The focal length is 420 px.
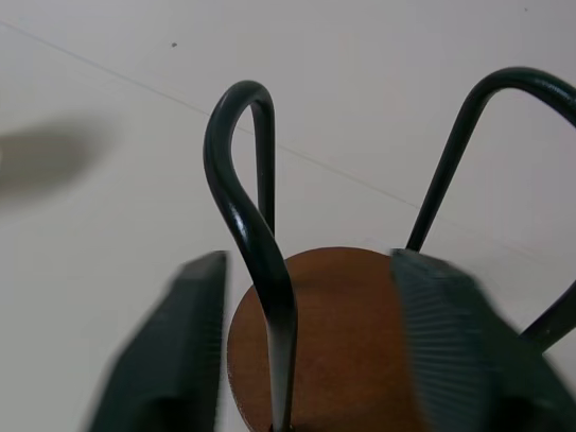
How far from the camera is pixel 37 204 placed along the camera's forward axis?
0.798ft

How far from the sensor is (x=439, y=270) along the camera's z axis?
86mm

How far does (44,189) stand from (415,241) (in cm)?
22.0

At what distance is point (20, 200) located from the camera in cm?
24.5

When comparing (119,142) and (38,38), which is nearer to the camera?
(119,142)

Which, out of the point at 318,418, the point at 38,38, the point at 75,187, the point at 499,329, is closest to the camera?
the point at 499,329

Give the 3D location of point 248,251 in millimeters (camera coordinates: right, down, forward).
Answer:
(-7, 6, 74)

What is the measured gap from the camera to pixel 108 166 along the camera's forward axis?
0.265 metres

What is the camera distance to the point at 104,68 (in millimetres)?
336

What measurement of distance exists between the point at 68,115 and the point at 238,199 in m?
0.277

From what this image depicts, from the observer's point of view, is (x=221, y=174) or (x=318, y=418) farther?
(x=318, y=418)

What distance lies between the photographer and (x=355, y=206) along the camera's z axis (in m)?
0.247

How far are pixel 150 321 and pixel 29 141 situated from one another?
0.267 m

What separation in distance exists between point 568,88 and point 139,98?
0.934 feet

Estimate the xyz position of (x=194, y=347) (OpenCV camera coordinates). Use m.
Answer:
(-0.015, 0.021, 0.067)

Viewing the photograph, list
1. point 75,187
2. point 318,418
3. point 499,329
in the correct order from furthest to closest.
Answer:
point 75,187, point 318,418, point 499,329

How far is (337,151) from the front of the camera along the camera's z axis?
27.6cm

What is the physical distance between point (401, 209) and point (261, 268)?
186mm

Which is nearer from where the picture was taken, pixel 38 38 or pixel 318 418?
pixel 318 418

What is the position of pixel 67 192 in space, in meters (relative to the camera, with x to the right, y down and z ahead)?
(-0.136, -0.014, 0.249)

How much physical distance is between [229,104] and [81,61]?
1.050 feet

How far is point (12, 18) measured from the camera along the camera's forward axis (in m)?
0.390

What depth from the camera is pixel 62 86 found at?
1.044 ft
